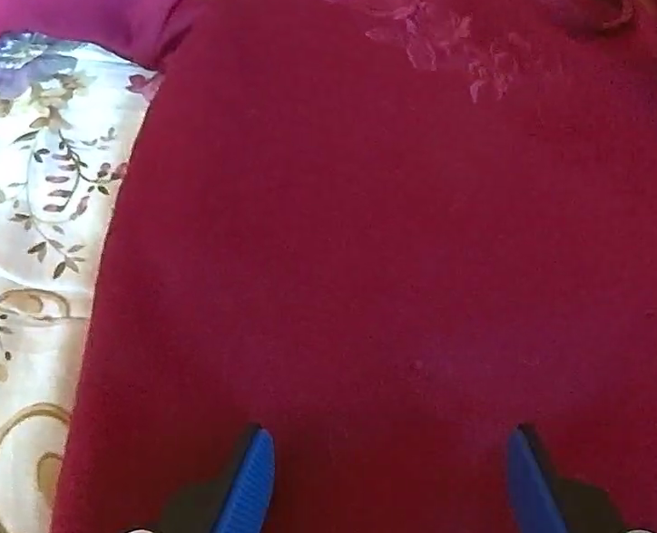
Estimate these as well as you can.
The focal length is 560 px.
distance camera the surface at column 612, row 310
Around 16.6 centimeters.

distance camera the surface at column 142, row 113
Around 19.6 centimeters.

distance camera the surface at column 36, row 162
Around 16.9 centimeters.

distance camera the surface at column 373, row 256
Around 16.1 centimeters.

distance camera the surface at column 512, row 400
Around 14.1 centimeters.

